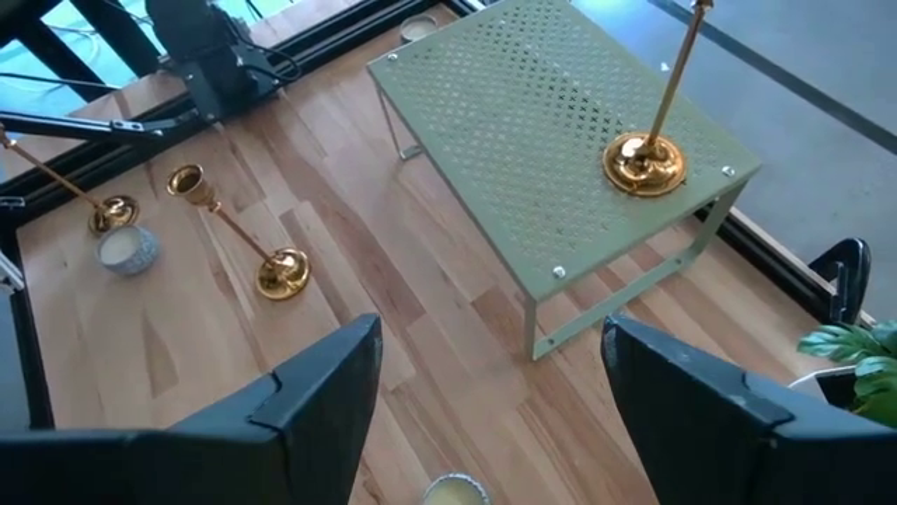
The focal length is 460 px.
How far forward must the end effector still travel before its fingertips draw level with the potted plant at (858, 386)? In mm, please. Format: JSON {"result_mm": 170}
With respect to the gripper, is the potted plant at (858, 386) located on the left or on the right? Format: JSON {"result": "right"}
